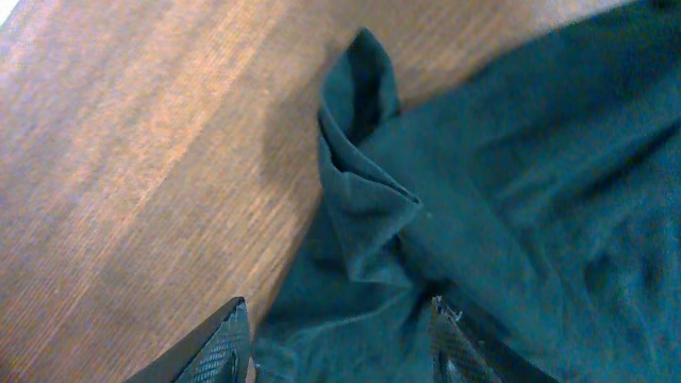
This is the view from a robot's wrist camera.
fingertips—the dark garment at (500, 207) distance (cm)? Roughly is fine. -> 12cm in a straight line.
